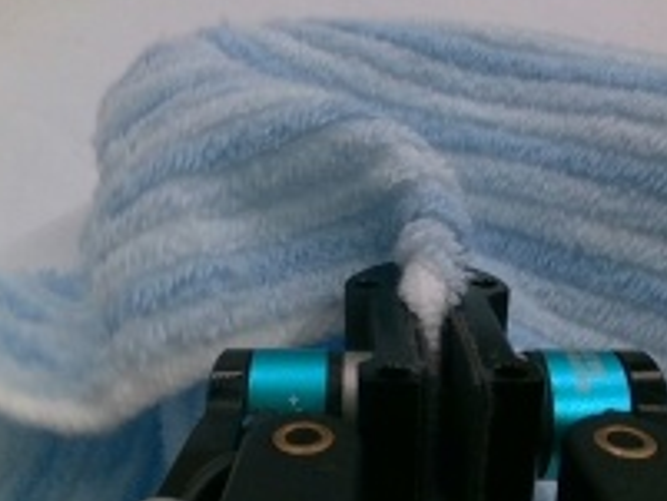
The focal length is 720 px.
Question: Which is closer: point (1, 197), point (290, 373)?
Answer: point (290, 373)

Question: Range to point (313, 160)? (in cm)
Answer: 13.3 cm

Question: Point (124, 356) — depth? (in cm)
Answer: 11.5 cm

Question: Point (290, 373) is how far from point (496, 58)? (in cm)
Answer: 10.3 cm

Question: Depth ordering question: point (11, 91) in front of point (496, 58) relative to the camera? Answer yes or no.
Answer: no

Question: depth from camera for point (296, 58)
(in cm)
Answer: 16.1 cm

